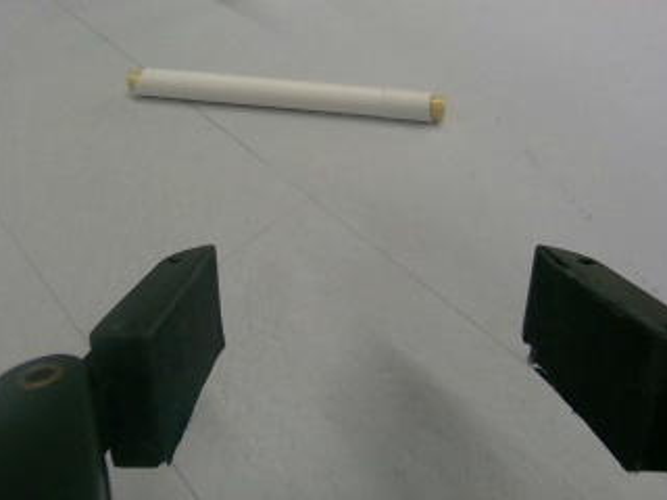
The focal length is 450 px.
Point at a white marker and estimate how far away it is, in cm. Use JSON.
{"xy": [284, 94], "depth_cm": 20.5}
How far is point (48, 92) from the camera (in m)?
0.218
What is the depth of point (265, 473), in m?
0.120
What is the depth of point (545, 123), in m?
0.209
